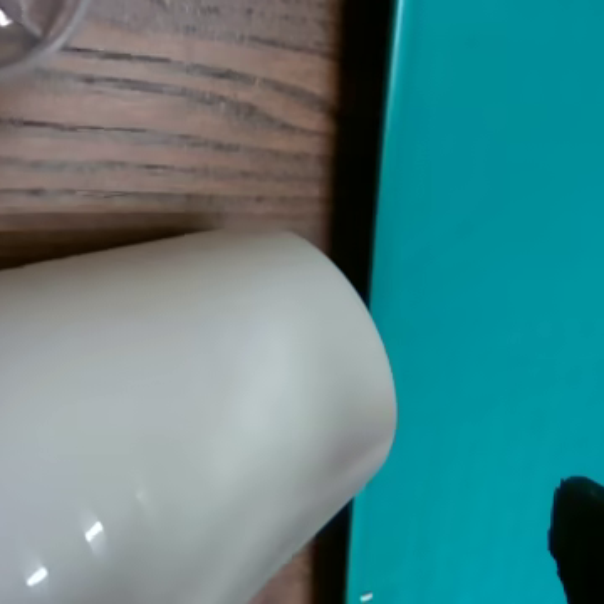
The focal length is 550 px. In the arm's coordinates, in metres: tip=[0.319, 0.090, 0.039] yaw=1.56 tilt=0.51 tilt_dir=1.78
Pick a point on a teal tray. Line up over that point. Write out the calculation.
Teal tray: at (603, 235)
Going straight down, the gripper lands at: (191, 375)
Gap right in the image ≈ 0.162 m
Gap up in the image ≈ 0.020 m
Image right, in the arm's axes = (cos(yaw), sin(yaw)) = (cos(1.56), sin(1.56)) = (0.011, 1.000)
Image up, in the arm's axes = (-sin(yaw), cos(yaw)) = (-1.000, 0.011)
Move = gap right * image right + gap up * image up = 0.162 * (0.011, 1.000) + 0.020 * (-1.000, 0.011) = (-0.018, 0.162) m
Goal = tip + move = (0.319, 0.090) + (-0.018, 0.162) = (0.301, 0.252) m
Length of the move = sqrt((-0.018)^2 + 0.162^2) = 0.163 m
Lined up already (within 0.02 m)? 0.163 >= 0.02, so no
